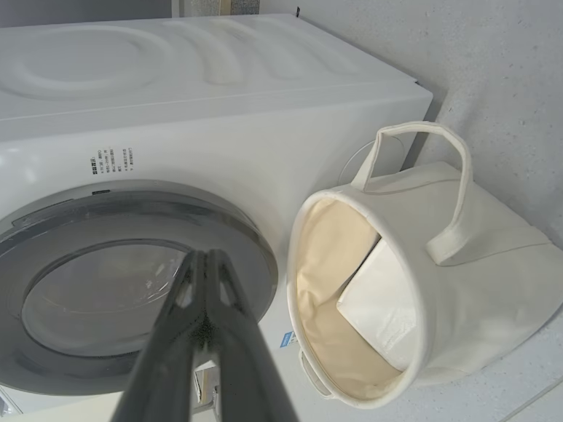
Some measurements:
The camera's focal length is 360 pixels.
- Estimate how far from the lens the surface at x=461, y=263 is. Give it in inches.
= 15.9
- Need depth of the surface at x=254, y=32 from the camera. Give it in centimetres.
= 66.8
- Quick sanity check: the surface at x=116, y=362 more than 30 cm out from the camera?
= yep
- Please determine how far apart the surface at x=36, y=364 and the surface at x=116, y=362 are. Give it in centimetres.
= 14.1
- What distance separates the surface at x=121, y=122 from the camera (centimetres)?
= 38.5
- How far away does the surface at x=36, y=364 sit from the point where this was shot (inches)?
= 19.9
